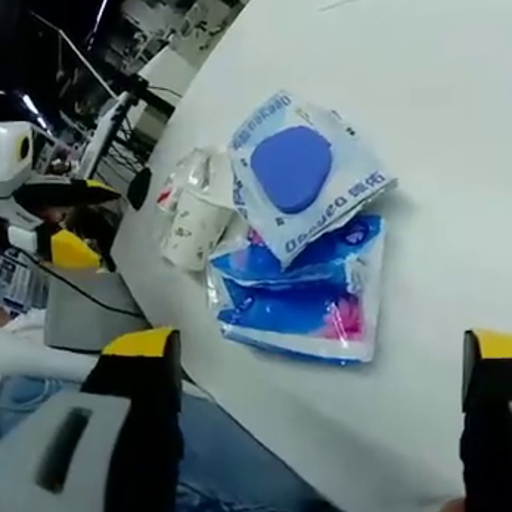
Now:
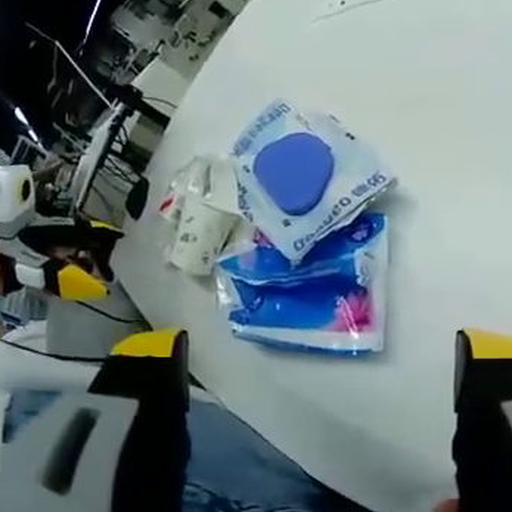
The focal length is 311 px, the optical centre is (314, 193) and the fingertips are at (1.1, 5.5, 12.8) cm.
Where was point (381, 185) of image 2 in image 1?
[380, 185]
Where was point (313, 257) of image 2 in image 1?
[304, 259]
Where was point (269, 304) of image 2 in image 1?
[259, 306]
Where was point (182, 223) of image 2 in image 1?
[177, 217]
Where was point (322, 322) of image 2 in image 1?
[311, 328]
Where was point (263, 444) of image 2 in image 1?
[255, 445]
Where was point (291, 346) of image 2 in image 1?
[279, 350]
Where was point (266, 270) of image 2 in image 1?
[257, 270]
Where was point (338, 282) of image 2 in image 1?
[328, 288]
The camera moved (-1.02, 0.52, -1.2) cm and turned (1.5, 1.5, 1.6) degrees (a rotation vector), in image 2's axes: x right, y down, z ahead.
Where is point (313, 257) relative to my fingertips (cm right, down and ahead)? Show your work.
Same point in image 1: (304, 259)
Lens distortion: small
Without the rotation = (304, 259) rotated by (-1.5, -1.5, -1.6) degrees = (298, 268)
Parallax in x = 298 - 313 = -15 px
Pixels from centre = 298 - 314 = -16 px
Depth = (focal length * move right - pixels from centre * move ahead) / parallax = (311 * (-1.02) - (-16) * (-1.2)) / (-15) = (-317.22 - 19.2) / (-15) = -336.42 / (-15) = 22.4 cm
Right of the camera = (x - centre x) * depth / focal length = (313 - 314) * 22.4 / 311 = -0.1 cm
Down from the camera = (y - centre y) * depth / focal length = (257 - 193) * 22.4 / 311 = 4.6 cm
Offset = (right, down, depth) - fingertips = (-0.1, 4.6, 22.4) - (1.1, 5.5, 12.8) = (-1.2, -0.9, 9.6) cm
If I closed now, would that point be between the fingertips? no
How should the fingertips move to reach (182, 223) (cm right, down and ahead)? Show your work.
Same point in image 1: (177, 217)
Lens distortion: too large to triangulate
Depth ≈ 32.2 cm
Right of the camera ≈ -14.7 cm
Down from the camera ≈ 3.3 cm
Offset = (right, down, depth) - fingertips = (-14.7, 3.3, 32.2) - (1.1, 5.5, 12.8) = (-15.8, -2.2, 19.4) cm
If I closed now, would that point be between the fingertips? no
